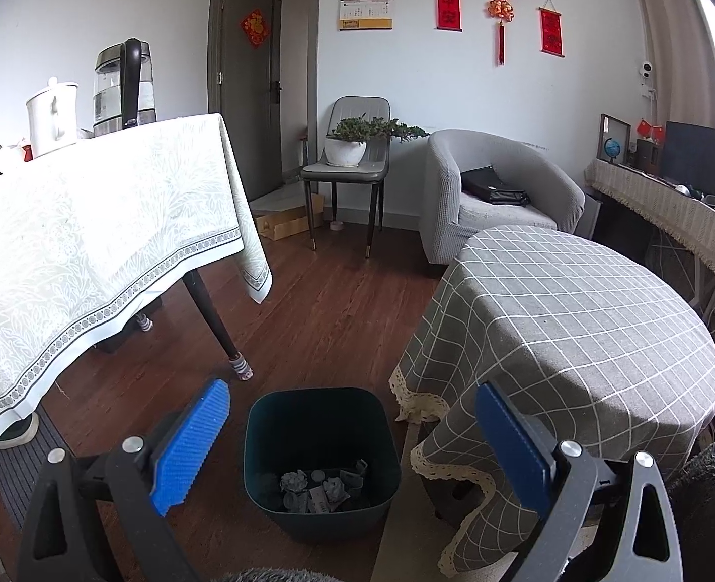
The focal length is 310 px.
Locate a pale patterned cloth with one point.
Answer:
(75,242)

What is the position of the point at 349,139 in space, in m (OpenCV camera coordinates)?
(-0.035, -0.723, 1.359)

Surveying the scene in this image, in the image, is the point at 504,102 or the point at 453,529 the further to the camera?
the point at 504,102

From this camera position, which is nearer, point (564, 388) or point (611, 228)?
point (564, 388)

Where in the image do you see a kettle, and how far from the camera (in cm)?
(123, 85), 33.6 cm

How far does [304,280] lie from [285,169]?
1.951 metres

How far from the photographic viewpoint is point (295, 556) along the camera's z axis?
0.440 m

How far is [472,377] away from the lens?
29.5 centimetres

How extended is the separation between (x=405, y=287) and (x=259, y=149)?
197.9cm

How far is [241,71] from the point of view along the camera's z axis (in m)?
1.891

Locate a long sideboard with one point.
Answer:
(679, 211)

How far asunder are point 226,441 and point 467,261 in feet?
2.285

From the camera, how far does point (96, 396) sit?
2.301ft

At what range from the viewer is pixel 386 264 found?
59.25 inches

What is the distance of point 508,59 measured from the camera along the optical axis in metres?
1.212

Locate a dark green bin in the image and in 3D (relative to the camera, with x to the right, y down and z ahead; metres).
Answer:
(320, 455), at (-0.078, 0.357, 0.601)

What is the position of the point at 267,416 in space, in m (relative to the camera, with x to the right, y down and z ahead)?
(-0.155, 0.217, 0.488)

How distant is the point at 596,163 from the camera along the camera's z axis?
1.295 meters

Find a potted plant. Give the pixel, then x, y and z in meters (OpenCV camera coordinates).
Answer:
(346, 145), at (-0.049, -0.715, 1.410)

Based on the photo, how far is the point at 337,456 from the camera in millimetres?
607

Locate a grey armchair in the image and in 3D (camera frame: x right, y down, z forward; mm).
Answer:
(500, 215), at (584, -308, 1142)

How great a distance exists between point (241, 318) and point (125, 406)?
21.80 inches

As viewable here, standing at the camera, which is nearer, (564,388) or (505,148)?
(564,388)
